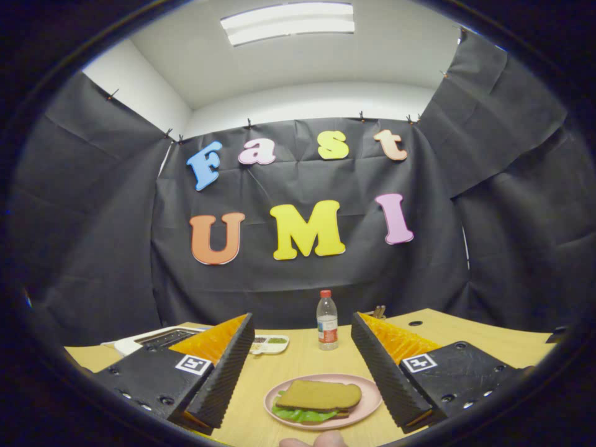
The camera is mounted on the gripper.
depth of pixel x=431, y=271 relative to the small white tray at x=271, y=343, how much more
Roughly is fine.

12 in

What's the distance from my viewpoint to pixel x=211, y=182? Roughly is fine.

44 in

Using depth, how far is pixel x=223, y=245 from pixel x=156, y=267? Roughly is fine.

17 in

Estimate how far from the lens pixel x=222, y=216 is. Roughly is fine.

41 in

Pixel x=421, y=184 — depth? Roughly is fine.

40 in

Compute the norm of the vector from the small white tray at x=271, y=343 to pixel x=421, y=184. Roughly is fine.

47 in

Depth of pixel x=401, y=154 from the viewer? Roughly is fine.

42 in

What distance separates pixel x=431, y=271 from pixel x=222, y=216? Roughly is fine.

47 in

